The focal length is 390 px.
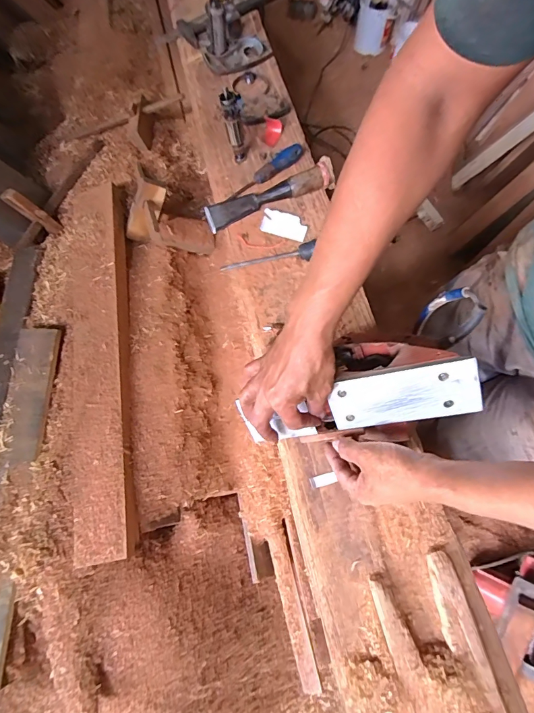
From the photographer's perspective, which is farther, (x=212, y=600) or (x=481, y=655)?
(x=212, y=600)

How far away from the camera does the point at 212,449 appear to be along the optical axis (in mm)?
755

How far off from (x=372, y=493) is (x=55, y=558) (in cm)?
55.9

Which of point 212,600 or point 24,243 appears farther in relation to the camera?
point 24,243

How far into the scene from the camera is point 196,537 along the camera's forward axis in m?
0.776

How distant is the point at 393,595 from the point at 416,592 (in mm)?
35

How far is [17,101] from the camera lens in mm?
1262

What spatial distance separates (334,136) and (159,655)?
6.344ft

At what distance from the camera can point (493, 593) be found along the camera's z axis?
3.254ft

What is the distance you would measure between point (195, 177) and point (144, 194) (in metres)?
0.232

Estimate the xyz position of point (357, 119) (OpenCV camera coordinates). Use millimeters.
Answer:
(425, -1110, 1836)

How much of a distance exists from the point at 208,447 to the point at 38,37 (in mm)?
1515

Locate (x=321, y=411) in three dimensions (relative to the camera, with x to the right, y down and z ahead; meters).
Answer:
(0.068, 0.069, 0.491)

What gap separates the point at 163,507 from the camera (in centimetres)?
69.6

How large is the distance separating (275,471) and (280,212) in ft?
1.573

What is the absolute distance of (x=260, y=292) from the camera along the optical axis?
66.7cm

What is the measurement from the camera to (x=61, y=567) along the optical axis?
665mm

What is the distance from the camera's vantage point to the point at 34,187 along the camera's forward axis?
94.9 cm

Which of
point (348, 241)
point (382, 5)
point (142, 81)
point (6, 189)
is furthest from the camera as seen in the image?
point (382, 5)

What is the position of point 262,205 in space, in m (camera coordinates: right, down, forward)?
(-0.008, -0.277, 0.721)

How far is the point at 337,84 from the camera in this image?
1919mm

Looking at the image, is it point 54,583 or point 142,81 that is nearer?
point 54,583

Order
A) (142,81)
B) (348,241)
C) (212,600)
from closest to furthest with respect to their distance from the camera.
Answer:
(348,241) → (212,600) → (142,81)
